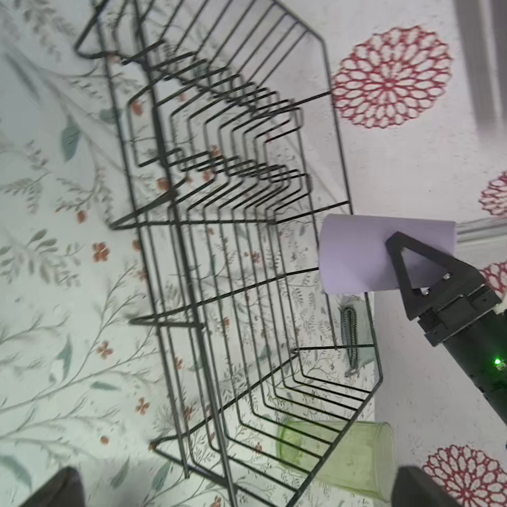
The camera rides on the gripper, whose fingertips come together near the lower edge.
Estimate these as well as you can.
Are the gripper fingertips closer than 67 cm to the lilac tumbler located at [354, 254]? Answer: yes
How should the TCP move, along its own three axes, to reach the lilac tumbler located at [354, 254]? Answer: right by 12.1 cm, down by 4.9 cm and forward by 28.3 cm
